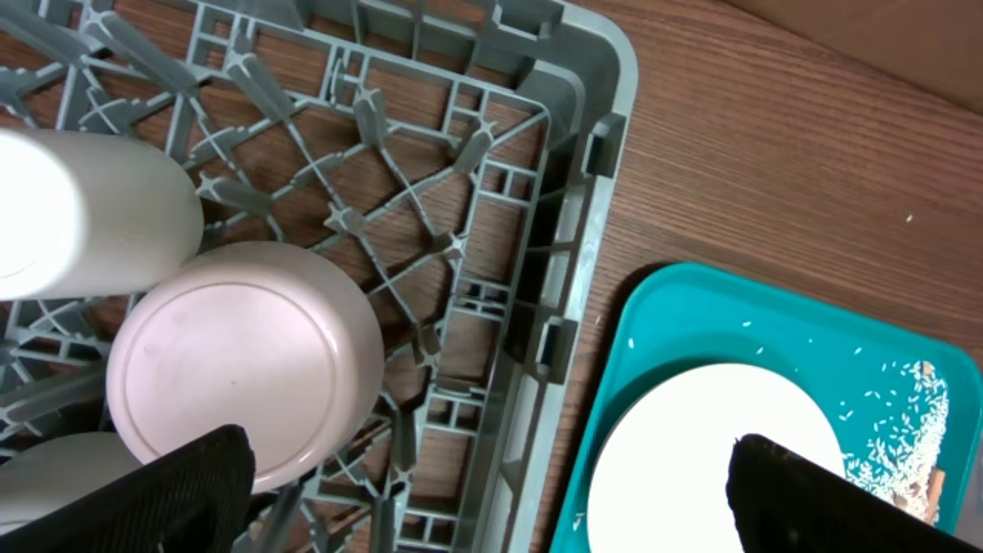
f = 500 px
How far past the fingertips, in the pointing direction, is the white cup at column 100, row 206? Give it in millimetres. approximately 96 mm
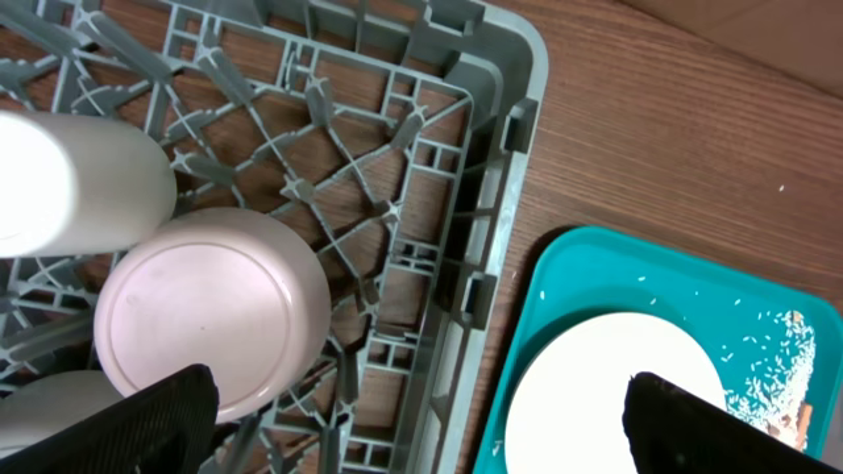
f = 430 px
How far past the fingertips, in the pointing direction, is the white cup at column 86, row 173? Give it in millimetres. approximately 96 mm
